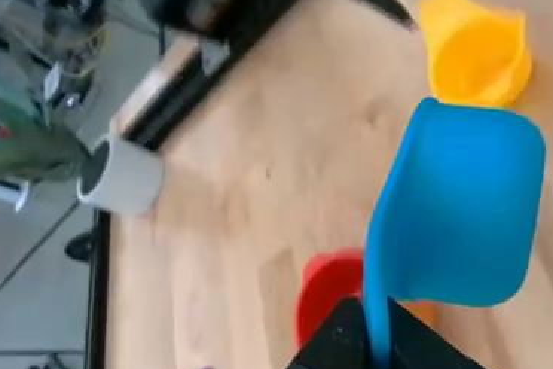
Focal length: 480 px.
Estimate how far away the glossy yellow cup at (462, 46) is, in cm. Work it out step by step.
Actual size ≈ 7.2 cm
Edges: (425, 46), (528, 46)
Size in the image = 528 - 425 = 103 px
Depth = focal length * actual size / size in the image = 480 * 7.2 / 103 = 33.6 cm
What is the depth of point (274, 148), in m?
0.499
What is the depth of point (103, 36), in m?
3.975
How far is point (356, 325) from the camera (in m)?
0.085
